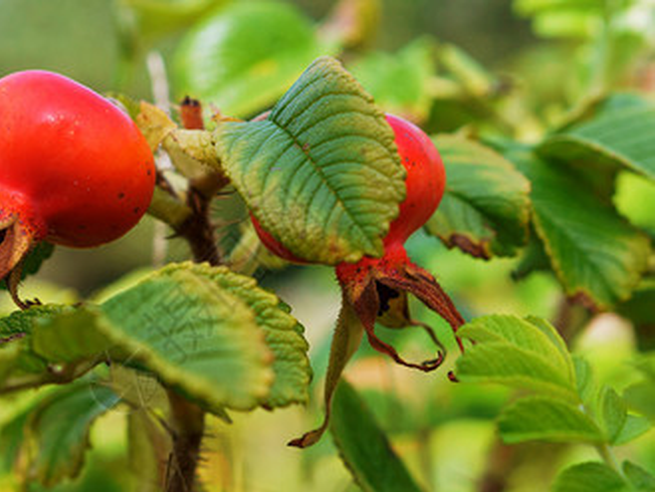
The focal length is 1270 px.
will need to grip the green leaf near (319, 168), how wide is it
(in centimetres) No need to be exact.

2 centimetres.

